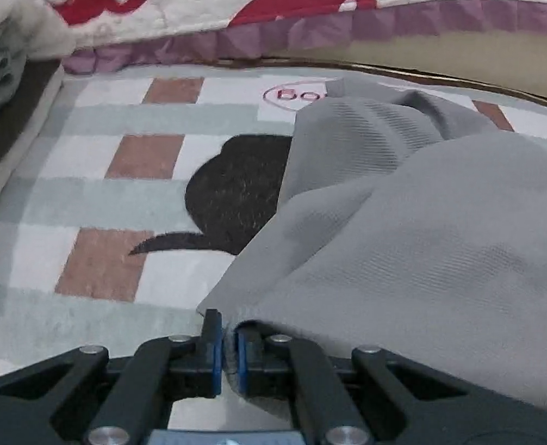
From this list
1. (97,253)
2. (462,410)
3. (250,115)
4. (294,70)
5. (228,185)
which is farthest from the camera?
(294,70)

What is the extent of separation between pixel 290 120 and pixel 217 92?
106 mm

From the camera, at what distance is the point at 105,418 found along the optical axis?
0.062m

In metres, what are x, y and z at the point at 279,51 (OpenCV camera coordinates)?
(0.012, -0.232, 0.521)

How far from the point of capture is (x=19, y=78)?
0.341 meters

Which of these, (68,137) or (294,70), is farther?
(294,70)

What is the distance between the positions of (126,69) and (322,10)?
0.284 m

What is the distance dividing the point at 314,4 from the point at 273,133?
20.0 cm

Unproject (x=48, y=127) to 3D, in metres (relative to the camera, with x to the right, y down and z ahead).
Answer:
(-0.272, -0.119, 0.433)

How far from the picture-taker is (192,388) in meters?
0.094

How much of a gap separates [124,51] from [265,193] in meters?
0.337

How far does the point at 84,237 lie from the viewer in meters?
0.324

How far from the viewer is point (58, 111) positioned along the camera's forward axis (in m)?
0.457

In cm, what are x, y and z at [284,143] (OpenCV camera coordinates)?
(1.2, -8.1, 41.2)

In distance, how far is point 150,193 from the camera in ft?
1.188

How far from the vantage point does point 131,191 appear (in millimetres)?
363

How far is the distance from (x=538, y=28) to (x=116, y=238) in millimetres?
591

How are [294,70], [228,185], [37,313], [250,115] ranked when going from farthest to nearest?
[294,70], [250,115], [228,185], [37,313]

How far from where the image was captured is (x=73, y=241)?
32.0cm

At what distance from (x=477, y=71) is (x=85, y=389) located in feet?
2.023

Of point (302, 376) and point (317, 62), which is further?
point (317, 62)

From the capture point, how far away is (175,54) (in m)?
0.525

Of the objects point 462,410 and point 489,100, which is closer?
point 462,410
